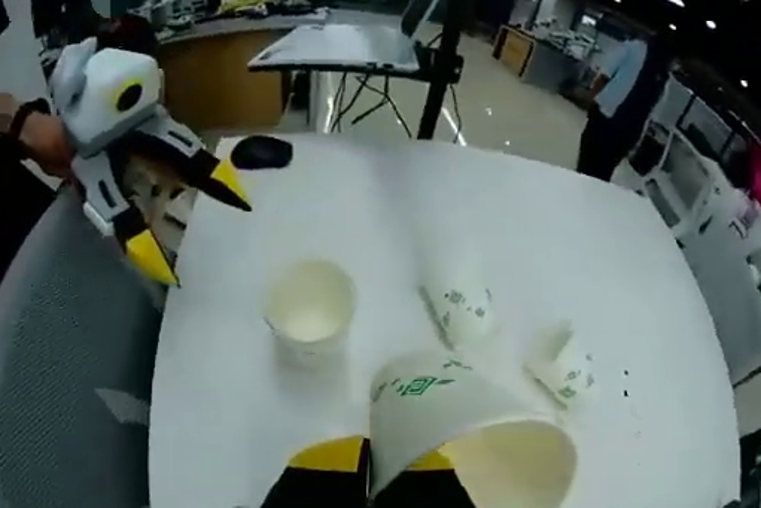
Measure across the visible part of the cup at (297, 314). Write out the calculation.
Actual size ≈ 6.5 cm
Edge pixels: (265, 314), (352, 314)
Apparent size = 352 − 265 = 87 px
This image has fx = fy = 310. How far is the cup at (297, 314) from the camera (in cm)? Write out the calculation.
Depth = focal length × actual size ÷ apparent size = 310 × 6.5 ÷ 87 = 23.2 cm
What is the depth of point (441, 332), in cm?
33.6
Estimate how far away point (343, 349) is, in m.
0.31
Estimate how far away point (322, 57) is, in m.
0.39
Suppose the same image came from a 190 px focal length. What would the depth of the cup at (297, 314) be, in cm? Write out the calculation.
Depth = focal length × actual size ÷ apparent size = 190 × 6.5 ÷ 87 = 14.2 cm
